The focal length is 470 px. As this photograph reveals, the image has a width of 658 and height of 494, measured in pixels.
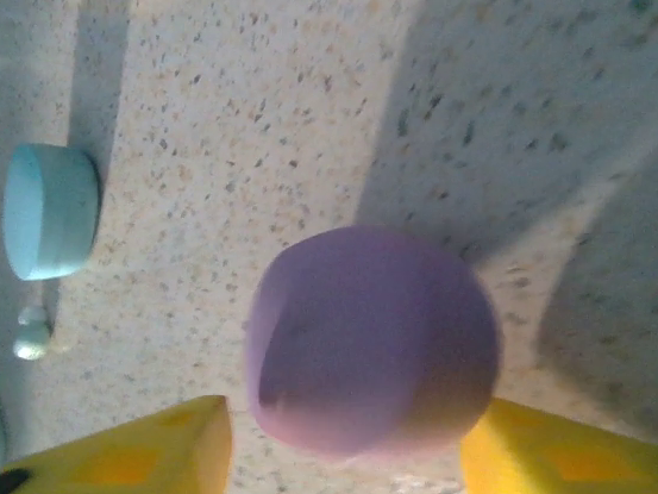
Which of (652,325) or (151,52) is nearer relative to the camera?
(652,325)

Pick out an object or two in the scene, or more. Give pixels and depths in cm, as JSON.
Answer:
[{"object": "lilac case", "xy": [367, 337], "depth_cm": 7.7}, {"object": "pale blue pill-shaped case", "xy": [51, 210], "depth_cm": 18.3}]

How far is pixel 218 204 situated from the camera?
0.15 meters

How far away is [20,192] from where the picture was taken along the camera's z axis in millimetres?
189

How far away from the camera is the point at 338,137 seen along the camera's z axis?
0.386ft

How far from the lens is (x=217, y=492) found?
0.277 feet

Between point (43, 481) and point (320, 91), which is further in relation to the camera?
point (320, 91)

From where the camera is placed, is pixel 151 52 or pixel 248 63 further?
pixel 151 52

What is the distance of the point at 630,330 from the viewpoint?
80 millimetres

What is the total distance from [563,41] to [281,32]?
2.93 inches

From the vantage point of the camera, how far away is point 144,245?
0.592 ft

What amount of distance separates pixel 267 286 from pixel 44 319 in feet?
0.68

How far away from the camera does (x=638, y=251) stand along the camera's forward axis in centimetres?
7.8

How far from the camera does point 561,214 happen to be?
86 millimetres

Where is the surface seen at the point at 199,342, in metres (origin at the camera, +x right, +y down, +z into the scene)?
(-0.045, 0.033, 0.162)

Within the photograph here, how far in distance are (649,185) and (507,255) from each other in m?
0.03

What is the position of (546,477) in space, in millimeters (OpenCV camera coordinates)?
(29, 30, 60)
